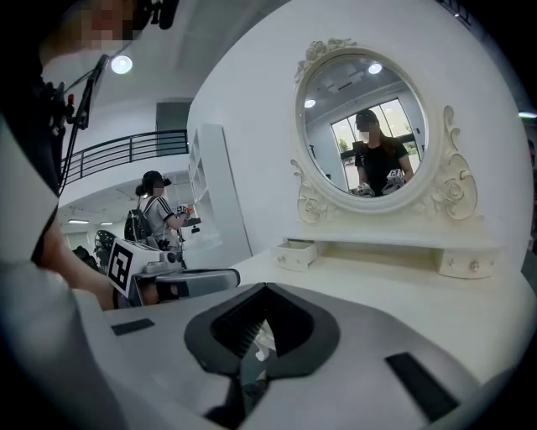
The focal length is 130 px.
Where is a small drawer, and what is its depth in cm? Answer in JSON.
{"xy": [295, 255], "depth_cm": 41.2}
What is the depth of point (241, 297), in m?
0.079
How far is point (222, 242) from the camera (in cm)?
100.9
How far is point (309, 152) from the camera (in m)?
0.457
